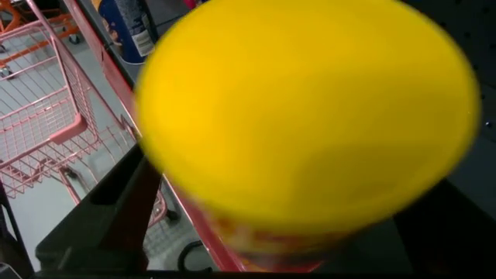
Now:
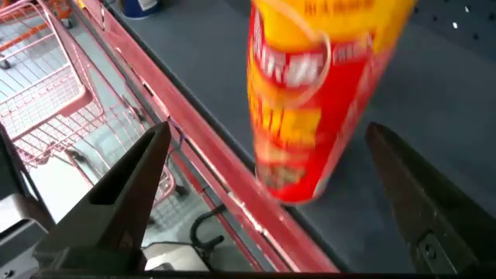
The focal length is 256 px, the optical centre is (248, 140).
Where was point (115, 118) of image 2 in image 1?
[111, 138]
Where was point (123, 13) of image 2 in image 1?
[121, 57]
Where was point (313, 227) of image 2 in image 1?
out of view
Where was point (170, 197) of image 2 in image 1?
[161, 221]
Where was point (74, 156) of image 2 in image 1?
[66, 172]
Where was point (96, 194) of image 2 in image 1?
on the gripper
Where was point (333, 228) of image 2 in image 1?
out of view
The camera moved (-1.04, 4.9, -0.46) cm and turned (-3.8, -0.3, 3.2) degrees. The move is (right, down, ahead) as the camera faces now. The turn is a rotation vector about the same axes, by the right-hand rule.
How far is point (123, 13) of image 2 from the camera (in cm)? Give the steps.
Match in image 1: (121, 57)
Lens distortion: small
Without the rotation = (121, 57) rotated by (3.8, 0.3, -3.2) degrees = (115, 45)
Parallax in y = 45 - 13 = 32 px
Pixels from centre = 45 - 140 = -95 px
Depth = (focal length * move down - pixels from centre * move ahead) / parallax = (256 * 4.9 - (-95) * (-0.46)) / 32 = (1254.4 - 43.7) / 32 = 1210.7 / 32 = 37.8 cm
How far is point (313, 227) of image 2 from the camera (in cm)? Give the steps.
Match in image 1: out of view, so can't triangulate
Estimated depth ≈ 20.3 cm
